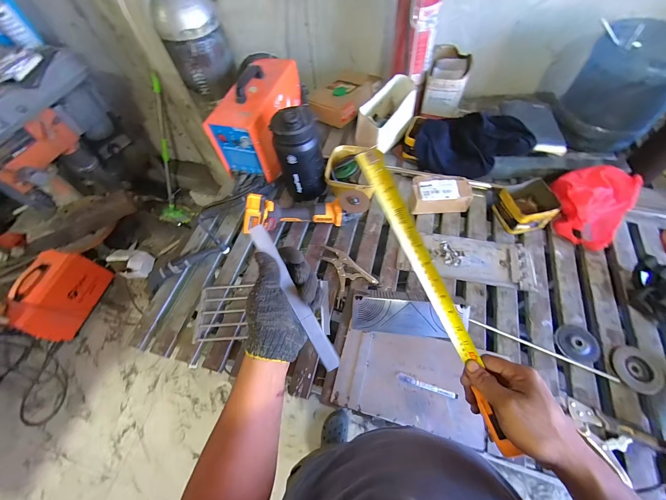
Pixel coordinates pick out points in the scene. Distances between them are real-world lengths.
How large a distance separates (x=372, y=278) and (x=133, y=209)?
1.20 m

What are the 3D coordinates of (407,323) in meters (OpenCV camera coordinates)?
(0.179, 0.178, 0.683)

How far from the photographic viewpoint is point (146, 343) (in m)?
0.75

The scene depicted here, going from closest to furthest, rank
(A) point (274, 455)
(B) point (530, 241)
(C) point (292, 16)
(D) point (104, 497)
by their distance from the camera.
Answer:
(A) point (274, 455), (B) point (530, 241), (C) point (292, 16), (D) point (104, 497)

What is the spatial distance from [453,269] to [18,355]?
7.764 feet

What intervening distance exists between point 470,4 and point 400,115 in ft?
1.59

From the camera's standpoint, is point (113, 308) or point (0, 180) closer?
point (0, 180)

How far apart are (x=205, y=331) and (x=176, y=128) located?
5.272 feet

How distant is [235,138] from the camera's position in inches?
33.05

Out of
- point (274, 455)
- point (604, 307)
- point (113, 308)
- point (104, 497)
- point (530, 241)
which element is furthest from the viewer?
point (113, 308)

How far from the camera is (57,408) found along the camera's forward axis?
1.47m

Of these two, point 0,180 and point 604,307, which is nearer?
point 604,307

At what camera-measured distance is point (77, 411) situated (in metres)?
1.41

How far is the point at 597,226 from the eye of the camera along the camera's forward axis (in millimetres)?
773

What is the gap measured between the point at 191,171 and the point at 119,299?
95.9 cm

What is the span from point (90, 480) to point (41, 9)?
213.5 cm

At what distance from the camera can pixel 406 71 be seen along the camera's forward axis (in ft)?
3.11

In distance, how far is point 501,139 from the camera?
2.822 feet

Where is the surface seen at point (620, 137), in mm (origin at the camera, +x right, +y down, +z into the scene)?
(870, -339, 855)

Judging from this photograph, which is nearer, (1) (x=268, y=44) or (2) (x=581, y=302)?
(2) (x=581, y=302)

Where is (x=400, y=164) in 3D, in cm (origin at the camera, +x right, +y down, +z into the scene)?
(23.7, -30.0, 99.0)

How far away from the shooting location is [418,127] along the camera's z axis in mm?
949

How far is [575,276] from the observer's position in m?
0.74
